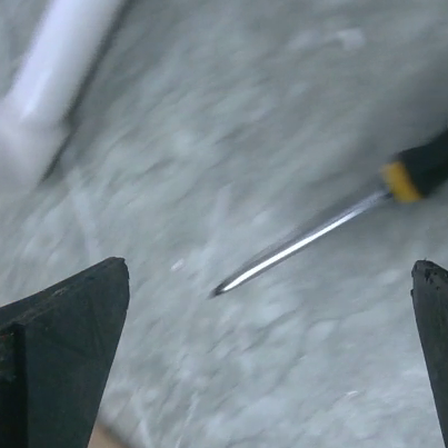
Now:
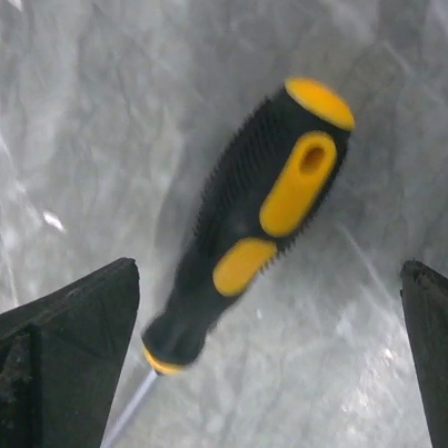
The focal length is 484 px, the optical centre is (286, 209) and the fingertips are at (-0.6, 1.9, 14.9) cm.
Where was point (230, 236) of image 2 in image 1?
out of view
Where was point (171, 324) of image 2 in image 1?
[429, 155]
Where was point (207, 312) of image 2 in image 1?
out of view
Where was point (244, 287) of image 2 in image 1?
out of view
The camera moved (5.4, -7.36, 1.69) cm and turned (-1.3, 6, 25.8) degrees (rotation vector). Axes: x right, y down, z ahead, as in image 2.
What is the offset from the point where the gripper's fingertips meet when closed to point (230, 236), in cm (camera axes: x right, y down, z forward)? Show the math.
In image 1: out of view, so can't triangulate
Depth by eye ≈ 12.9 cm
Right of the camera = (x − centre x) × depth ÷ focal length = (230 − 286) × 12.9 ÷ 484 = -1.5 cm
Down from the camera = (y − centre y) × depth ÷ focal length = (236 − 209) × 12.9 ÷ 484 = 0.7 cm
From the fingertips = (right, down, depth) − fingertips = (-1.5, 0.7, 12.9) − (-0.6, 1.9, 14.9) = (-0.9, -1.2, -2.0) cm
If I closed now, would that point be between the fingertips? no
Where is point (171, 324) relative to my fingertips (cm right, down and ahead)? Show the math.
In image 1: (429, 155)
Lens distortion: small
With the camera's turn undone = (429, 155) rotated by (1.3, -6, -25.8) degrees = (338, 101)
Parallax in y = 101 − 324 = -223 px
Pixels from centre = 101 − 209 = -108 px
Depth = (focal length × move down − pixels from centre × move ahead) ÷ parallax = (484 × (-7.36) − (-108) × 1.69) ÷ (-223) = (-3562.24 − (-182.52)) ÷ (-223) = -3379.72 ÷ (-223) = 15.2 cm
Right of the camera = (x − centre x) × depth ÷ focal length = (171 − 286) × 15.2 ÷ 484 = -3.6 cm
Down from the camera = (y − centre y) × depth ÷ focal length = (324 − 209) × 15.2 ÷ 484 = 3.6 cm
From the fingertips = (right, down, depth) − fingertips = (-3.6, 3.6, 15.2) − (-0.6, 1.9, 14.9) = (-3.0, 1.7, 0.3) cm
If I closed now, would that point be between the fingertips? maybe
